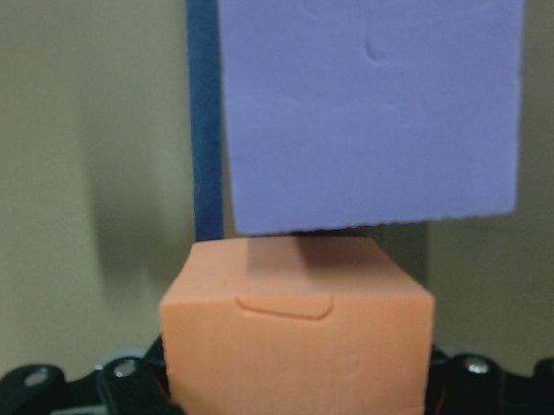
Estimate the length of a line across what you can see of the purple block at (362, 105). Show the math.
Physical size ~ 5.8 cm
Edge pixels: (225, 105), (519, 105)
Size in pixels = 519 - 225 = 294 px
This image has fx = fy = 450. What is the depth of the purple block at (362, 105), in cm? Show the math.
Depth = focal length * physical size / size in pixels = 450 * 5.8 / 294 = 8.9 cm
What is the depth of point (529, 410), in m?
0.090
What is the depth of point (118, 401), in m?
0.095
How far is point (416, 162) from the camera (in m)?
0.090
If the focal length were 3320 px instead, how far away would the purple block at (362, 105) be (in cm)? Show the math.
Depth = focal length * physical size / size in pixels = 3320 * 5.8 / 294 = 65.5 cm
